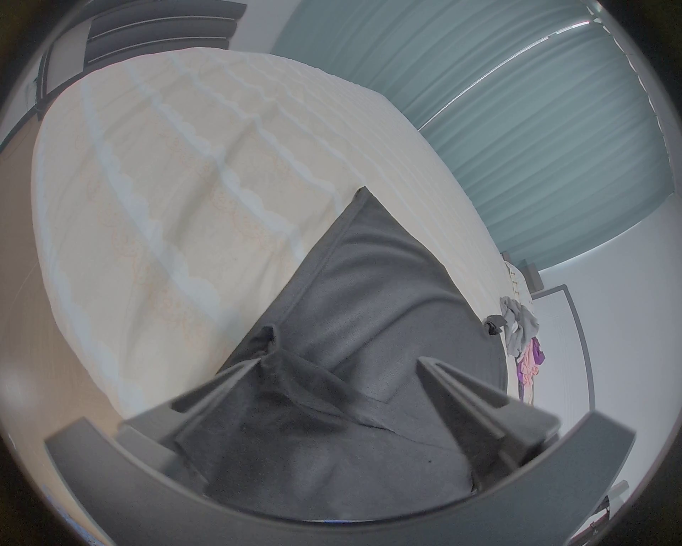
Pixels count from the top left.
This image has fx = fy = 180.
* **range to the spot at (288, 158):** 0.18 meters.
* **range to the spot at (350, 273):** 0.17 meters.
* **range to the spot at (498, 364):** 0.35 meters.
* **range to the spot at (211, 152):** 0.13 meters.
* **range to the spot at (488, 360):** 0.31 meters.
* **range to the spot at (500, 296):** 0.60 meters.
